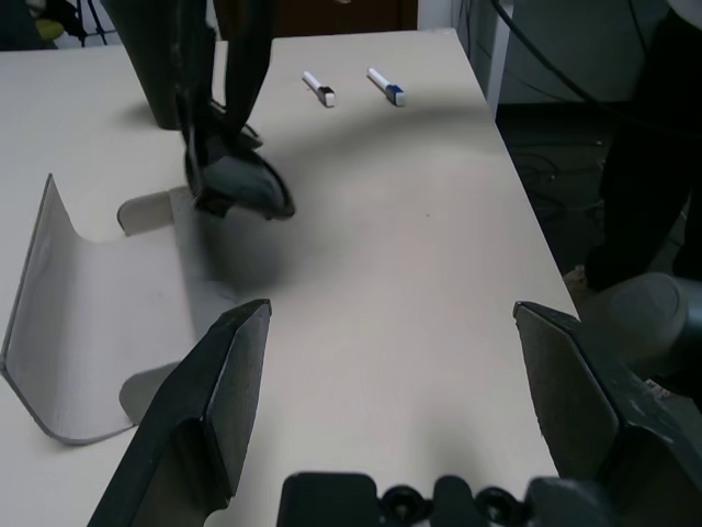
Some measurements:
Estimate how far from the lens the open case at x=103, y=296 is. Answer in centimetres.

about 24.4 cm

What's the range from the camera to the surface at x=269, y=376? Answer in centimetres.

about 19.6 cm

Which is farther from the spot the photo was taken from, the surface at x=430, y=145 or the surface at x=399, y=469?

the surface at x=430, y=145

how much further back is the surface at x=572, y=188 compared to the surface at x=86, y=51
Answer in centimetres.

about 74.7 cm

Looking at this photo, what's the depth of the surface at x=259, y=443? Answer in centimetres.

about 17.2 cm

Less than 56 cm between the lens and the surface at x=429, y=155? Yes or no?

yes

